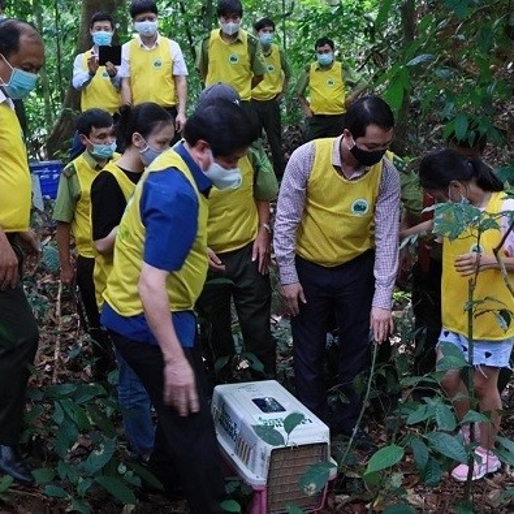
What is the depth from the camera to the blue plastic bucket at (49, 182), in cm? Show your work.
Edges: (48, 160), (48, 199)
Real size parallel to the image plane ≈ 29.3 cm
Size in pixels = 199 - 160 = 39 px
Focal length ≈ 860 px
Depth = focal length * real size / size in pixels = 860 * 29.3 / 39 = 646.1 cm
